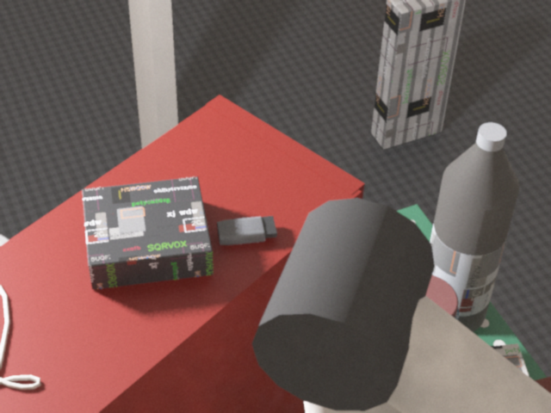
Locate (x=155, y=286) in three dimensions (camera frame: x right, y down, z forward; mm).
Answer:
(-87, 58, 769)

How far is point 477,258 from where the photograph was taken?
1.256m

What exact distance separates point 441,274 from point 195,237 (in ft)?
1.945

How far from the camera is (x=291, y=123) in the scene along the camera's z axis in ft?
9.959

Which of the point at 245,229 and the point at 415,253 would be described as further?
the point at 245,229

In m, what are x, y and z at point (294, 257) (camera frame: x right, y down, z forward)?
(0.011, 0.028, 0.593)

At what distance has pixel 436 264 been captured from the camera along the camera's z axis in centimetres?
129.8

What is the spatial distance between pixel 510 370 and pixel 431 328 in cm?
6.3

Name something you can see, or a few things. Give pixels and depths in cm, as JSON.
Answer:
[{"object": "box", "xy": [146, 232], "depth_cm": 76.9}]

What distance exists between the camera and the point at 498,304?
2.595 metres

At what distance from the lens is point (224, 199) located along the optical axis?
83.2cm

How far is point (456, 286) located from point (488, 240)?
0.291 ft

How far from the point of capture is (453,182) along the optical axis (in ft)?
3.965

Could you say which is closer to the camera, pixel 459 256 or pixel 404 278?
pixel 404 278

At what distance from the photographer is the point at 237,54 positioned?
3.248 metres

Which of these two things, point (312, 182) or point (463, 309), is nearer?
point (312, 182)

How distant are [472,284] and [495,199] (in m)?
0.141

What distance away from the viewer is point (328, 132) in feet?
9.888
